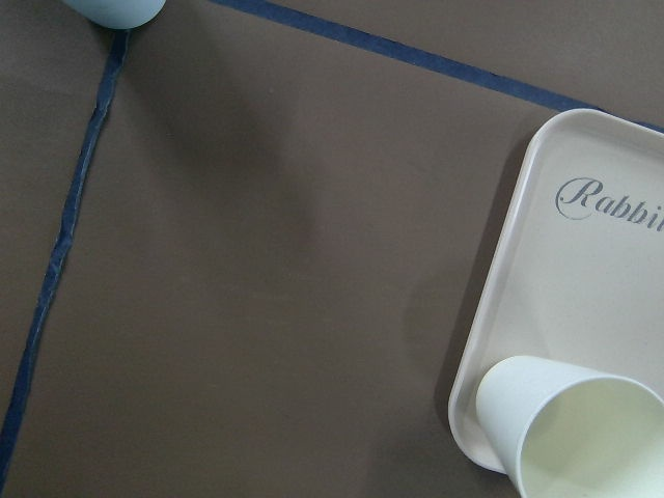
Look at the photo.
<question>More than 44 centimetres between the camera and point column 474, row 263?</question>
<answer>nope</answer>
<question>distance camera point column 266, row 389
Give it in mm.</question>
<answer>approximately 289 millimetres</answer>
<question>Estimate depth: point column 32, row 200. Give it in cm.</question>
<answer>approximately 27.9 centimetres</answer>
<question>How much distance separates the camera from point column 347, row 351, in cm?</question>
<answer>approximately 29.2 centimetres</answer>
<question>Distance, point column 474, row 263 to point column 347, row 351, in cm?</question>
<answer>approximately 9.5 centimetres</answer>
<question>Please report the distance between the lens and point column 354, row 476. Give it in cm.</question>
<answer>approximately 29.3 centimetres</answer>
